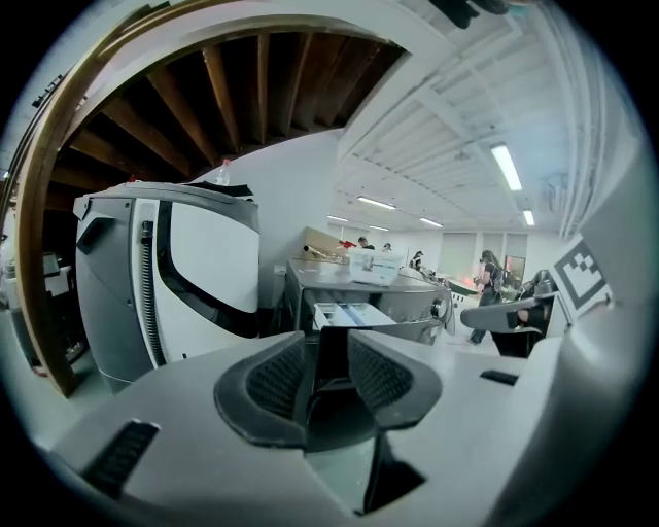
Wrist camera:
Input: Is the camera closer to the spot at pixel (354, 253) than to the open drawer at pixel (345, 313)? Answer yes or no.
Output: No.
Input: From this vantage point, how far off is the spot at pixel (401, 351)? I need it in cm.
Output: 7
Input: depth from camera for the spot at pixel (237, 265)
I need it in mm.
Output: 423
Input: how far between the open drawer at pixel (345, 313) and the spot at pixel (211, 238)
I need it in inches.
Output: 16
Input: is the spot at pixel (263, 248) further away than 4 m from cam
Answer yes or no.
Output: No.
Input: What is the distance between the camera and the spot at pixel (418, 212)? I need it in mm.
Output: 4939
